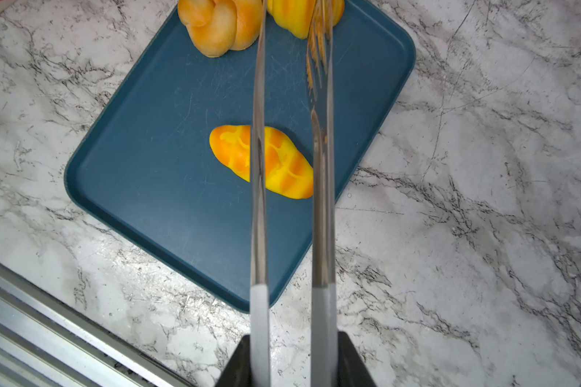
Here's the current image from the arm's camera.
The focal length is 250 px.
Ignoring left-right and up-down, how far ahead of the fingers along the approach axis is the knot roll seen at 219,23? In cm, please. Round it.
About 26 cm
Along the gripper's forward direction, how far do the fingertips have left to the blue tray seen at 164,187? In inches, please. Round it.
About 8 in
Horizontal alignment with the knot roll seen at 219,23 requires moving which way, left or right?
Left
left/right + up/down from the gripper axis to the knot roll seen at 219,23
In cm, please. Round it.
Left by 8 cm and up by 14 cm
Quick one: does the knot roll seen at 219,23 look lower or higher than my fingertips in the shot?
Higher
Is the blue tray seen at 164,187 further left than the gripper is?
Yes
